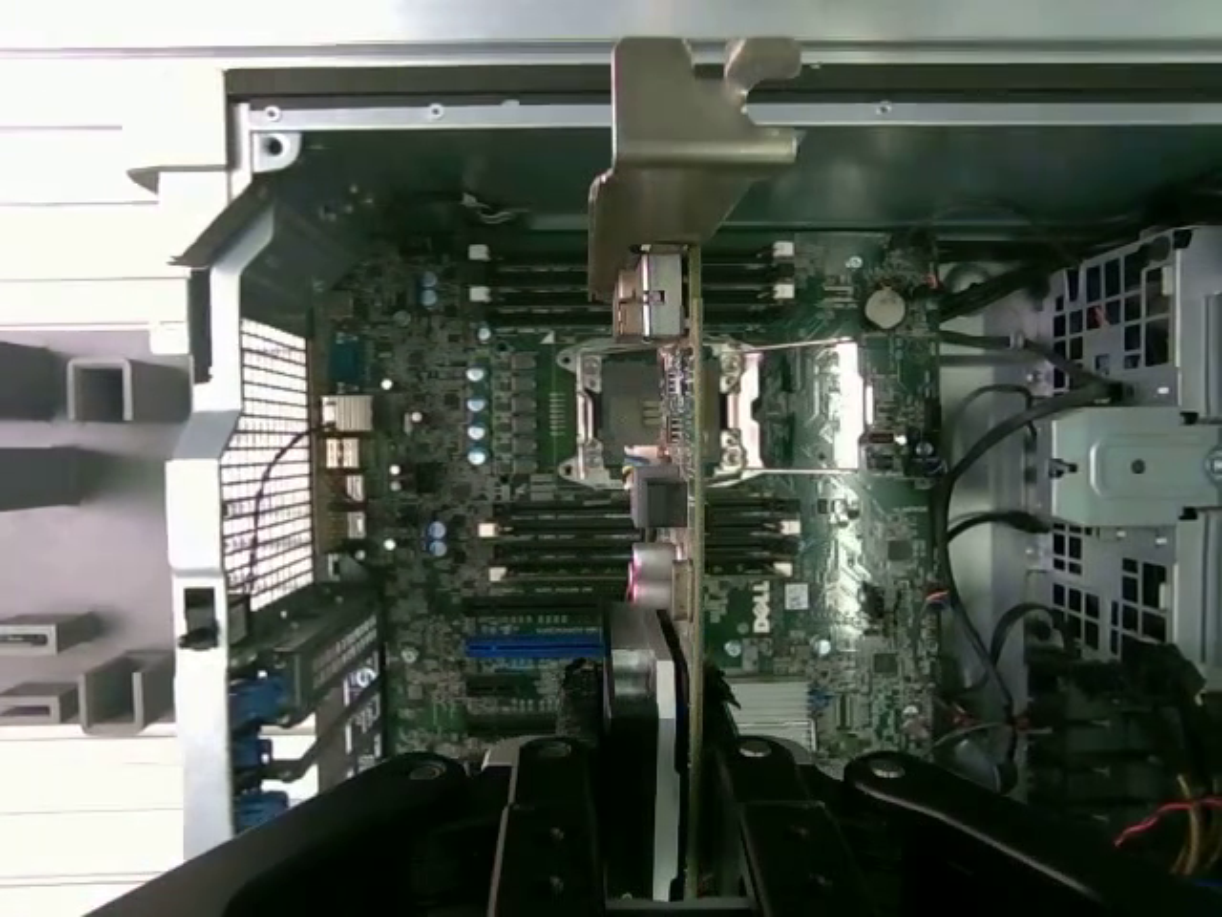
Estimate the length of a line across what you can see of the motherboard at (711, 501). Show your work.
Physical size ≈ 30.0 cm
Edges: (323, 492), (926, 506)
Size in the image = √((926 − 323)² + (506 − 492)²) = 603 px
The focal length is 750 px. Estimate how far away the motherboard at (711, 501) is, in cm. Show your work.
Depth = focal length × physical size / size in the image = 750 × 30.0 / 603 = 37.3 cm
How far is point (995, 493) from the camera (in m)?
0.397
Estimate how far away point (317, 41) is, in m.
0.224
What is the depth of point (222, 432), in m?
0.235
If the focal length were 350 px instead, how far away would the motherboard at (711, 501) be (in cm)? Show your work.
Depth = focal length × physical size / size in the image = 350 × 30.0 / 603 = 17.4 cm
